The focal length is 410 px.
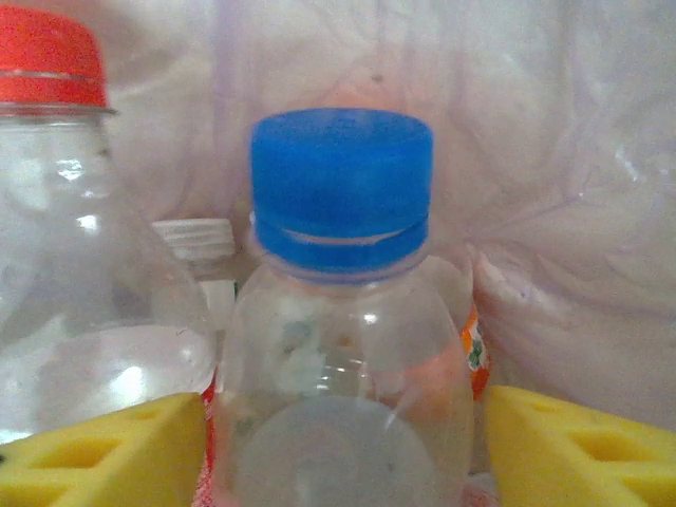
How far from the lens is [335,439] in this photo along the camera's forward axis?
85mm

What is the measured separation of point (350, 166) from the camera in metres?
0.079

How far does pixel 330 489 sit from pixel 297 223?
5.5 centimetres

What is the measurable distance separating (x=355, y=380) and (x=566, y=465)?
41 millimetres

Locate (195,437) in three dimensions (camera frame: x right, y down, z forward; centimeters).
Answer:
(-3.2, 4.0, 9.0)

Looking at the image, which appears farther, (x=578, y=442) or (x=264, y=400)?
(x=264, y=400)

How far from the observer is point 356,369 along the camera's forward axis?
0.289 ft

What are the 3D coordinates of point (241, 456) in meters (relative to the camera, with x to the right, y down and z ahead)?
(-0.022, 0.045, 0.091)

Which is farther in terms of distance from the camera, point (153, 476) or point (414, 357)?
point (414, 357)

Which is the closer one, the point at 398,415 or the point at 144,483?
the point at 144,483

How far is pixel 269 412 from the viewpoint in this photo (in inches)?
3.50

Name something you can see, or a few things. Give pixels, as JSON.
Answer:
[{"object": "white cap", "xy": [195, 238]}, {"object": "blue-capped clear bottle", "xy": [344, 317]}, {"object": "red-capped bottle", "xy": [63, 232]}]

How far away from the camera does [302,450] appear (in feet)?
0.279

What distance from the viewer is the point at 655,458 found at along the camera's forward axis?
61 millimetres

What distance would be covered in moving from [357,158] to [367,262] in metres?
0.022

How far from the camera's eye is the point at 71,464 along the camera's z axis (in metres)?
0.071

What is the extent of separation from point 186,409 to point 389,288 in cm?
5.1

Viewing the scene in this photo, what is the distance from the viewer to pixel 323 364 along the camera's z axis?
89 mm
